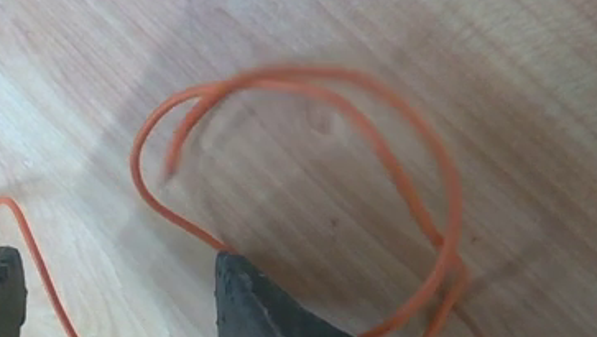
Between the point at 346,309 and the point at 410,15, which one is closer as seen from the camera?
the point at 410,15

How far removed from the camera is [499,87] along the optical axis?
119 mm

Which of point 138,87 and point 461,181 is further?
point 138,87

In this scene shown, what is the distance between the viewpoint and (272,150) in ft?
0.45

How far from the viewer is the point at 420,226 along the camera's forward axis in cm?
13.1

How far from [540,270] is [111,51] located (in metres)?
0.09

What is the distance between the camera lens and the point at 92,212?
16.4 cm

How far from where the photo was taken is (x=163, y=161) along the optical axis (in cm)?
15.0

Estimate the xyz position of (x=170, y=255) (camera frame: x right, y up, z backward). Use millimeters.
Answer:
(-29, -20, -158)

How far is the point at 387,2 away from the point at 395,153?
1.02 inches

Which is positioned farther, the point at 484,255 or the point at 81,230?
the point at 81,230

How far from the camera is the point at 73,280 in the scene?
0.572ft

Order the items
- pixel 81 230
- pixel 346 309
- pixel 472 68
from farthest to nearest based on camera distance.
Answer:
pixel 81 230 → pixel 346 309 → pixel 472 68

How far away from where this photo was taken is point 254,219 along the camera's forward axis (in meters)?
0.14

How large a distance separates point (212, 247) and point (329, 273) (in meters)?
0.03

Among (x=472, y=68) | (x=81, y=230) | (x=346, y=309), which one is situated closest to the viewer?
(x=472, y=68)

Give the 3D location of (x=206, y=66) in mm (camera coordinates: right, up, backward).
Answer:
(-18, 20, -138)

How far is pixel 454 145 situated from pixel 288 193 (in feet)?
0.11

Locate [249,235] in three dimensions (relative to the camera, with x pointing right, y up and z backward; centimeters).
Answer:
(-1.1, -1.4, -14.7)

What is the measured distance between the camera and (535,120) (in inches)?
4.66

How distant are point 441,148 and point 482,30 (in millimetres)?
20

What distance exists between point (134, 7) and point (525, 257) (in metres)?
0.09

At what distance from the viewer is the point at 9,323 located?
12.2cm
